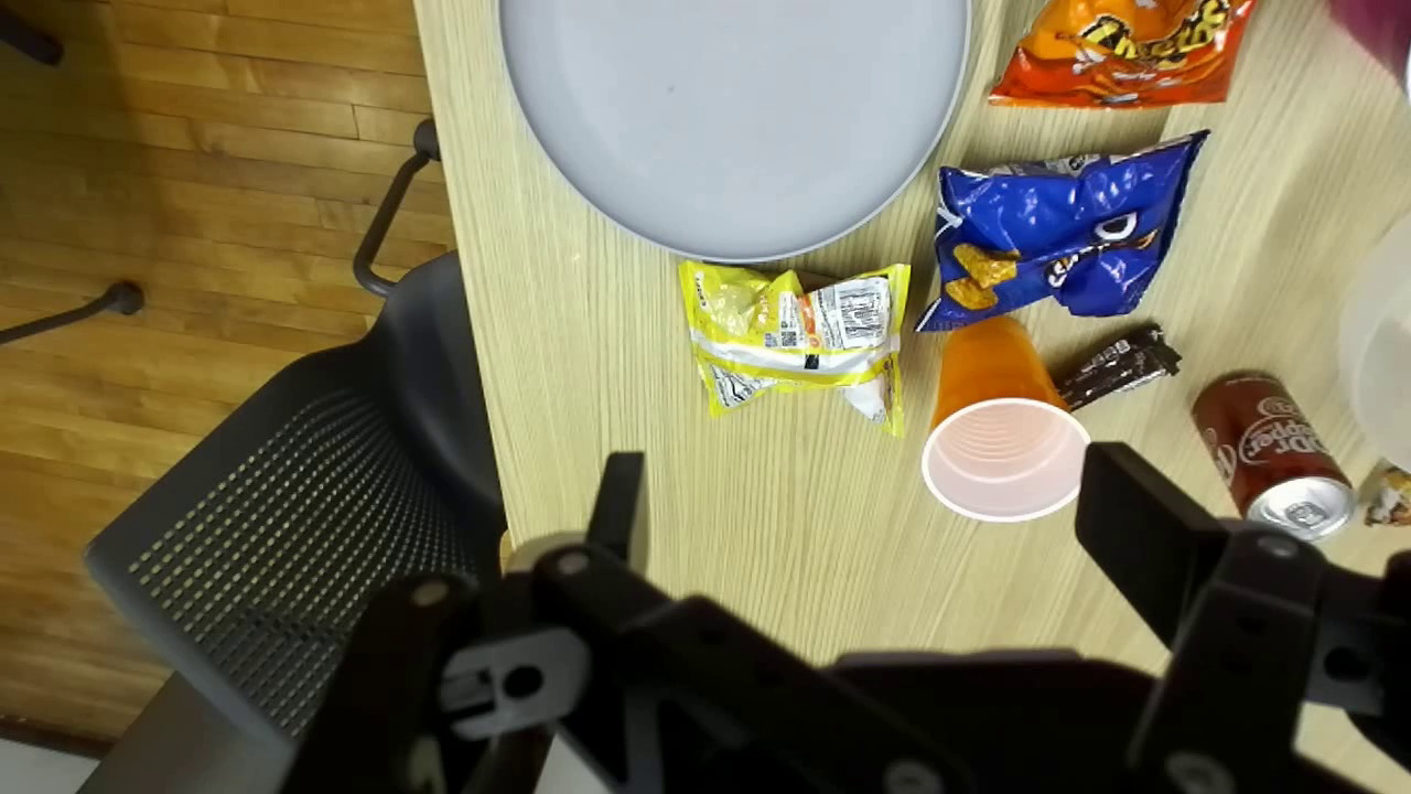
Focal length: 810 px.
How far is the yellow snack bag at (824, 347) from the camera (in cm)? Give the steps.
Real span ≈ 13.7 cm
Endpoints: (692, 345), (898, 349)
Apparent span = √((898 - 692)² + (349 - 345)²) = 206 px
Depth = focal length × real span / apparent span = 810 × 13.7 / 206 = 53.9 cm
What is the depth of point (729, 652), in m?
0.089
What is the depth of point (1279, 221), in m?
0.459
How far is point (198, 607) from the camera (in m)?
0.769
